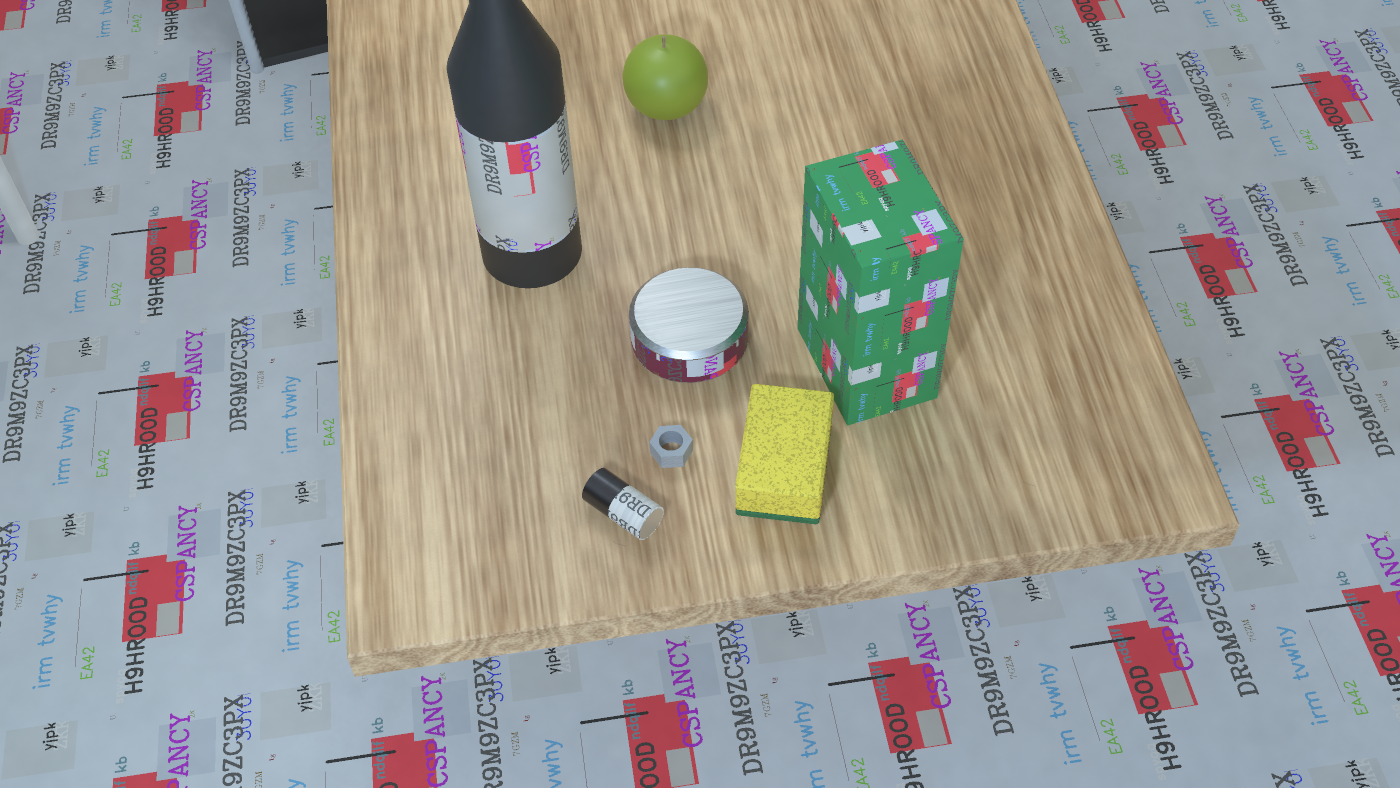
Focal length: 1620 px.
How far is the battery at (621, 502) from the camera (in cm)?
107.3
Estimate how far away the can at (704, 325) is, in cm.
113.0
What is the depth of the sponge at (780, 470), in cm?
112.9
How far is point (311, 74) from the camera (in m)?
2.265
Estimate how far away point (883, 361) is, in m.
1.075
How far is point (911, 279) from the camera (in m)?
1.016
